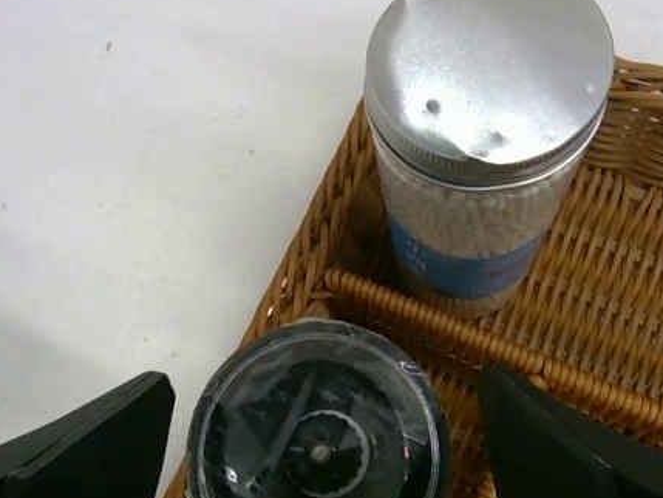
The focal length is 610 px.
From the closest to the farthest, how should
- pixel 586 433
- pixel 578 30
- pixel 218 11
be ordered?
pixel 586 433
pixel 578 30
pixel 218 11

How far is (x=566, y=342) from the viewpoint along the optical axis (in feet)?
0.86

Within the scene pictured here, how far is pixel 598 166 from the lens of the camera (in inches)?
11.17

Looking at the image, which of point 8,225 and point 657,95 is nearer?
point 657,95

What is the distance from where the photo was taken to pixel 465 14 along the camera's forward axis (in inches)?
5.92

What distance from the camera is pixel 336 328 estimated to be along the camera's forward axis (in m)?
0.15

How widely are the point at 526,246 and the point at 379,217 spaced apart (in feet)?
0.28

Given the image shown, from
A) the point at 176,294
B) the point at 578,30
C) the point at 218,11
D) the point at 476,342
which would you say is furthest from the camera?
the point at 218,11

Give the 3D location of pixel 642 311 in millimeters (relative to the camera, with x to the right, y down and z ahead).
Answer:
(136, 27, 261)

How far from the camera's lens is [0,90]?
38.0cm

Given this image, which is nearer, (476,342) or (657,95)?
(476,342)

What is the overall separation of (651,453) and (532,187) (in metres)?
0.08

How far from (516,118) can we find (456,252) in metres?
0.06

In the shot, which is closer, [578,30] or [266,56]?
[578,30]

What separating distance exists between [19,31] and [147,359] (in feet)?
0.77

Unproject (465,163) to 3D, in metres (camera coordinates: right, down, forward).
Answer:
(0.030, -0.019, 0.139)

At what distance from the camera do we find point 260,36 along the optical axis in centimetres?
35.9

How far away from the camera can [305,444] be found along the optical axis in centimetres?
13.6

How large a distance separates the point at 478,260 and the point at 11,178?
0.28 metres

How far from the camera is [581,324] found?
0.27 metres

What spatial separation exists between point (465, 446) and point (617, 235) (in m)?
0.12

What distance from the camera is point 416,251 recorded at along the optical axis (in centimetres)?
20.4

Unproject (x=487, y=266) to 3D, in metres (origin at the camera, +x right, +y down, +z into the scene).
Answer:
(0.051, 0.006, 0.199)
